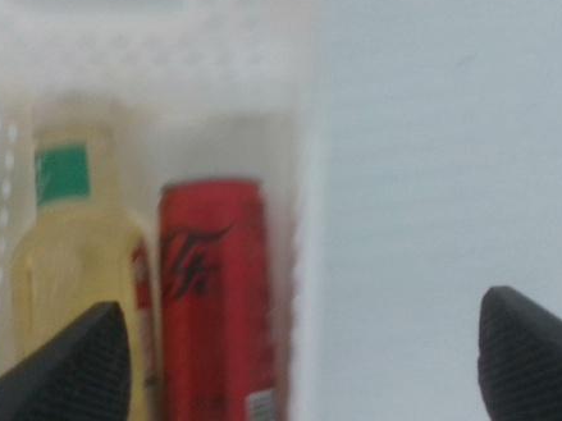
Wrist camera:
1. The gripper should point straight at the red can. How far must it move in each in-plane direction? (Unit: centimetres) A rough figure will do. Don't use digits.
Left: three centimetres, then down: eight centimetres.
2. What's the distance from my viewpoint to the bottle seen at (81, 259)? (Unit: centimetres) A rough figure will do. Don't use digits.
Twenty-five centimetres.
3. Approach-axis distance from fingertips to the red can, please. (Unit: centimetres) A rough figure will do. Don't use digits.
Eleven centimetres.
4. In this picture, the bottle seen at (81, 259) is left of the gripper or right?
Left.
